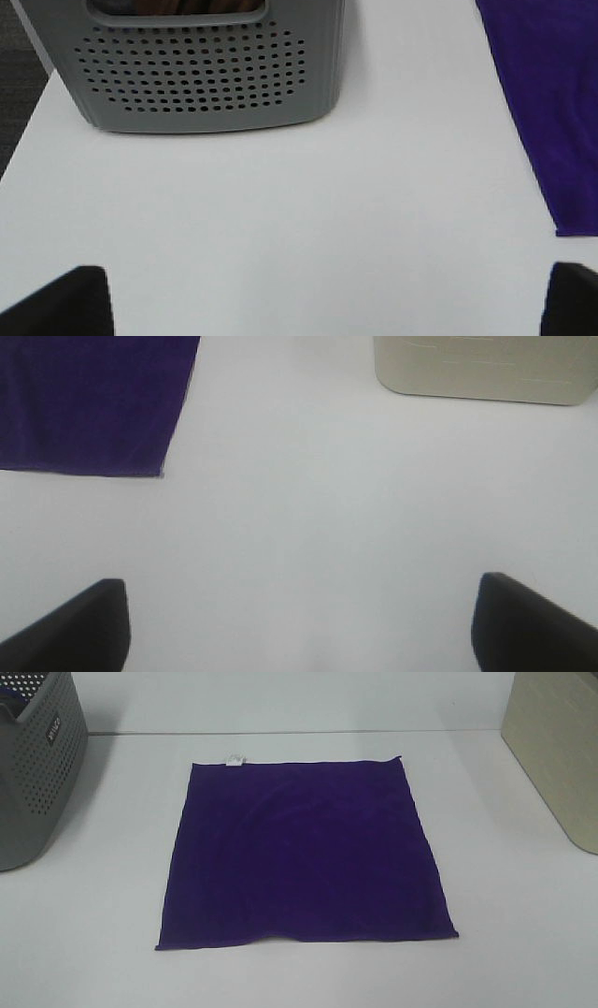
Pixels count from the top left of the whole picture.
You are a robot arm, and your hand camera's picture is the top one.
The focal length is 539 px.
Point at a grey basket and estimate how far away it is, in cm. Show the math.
Position in the image: (212, 66)
Edges: (46, 47), (341, 18)
Size in pixels = √((341 − 46)² + (47 − 18)²) = 296 px
Physical size ≈ 21.8 cm
Distance = focal length × physical size / size in pixels = 539 × 21.8 / 296 = 39.7 cm
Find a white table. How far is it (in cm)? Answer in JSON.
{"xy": [310, 230], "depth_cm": 41.9}
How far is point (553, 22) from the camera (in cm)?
59.4
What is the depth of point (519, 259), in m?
0.41
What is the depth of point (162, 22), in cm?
37.4
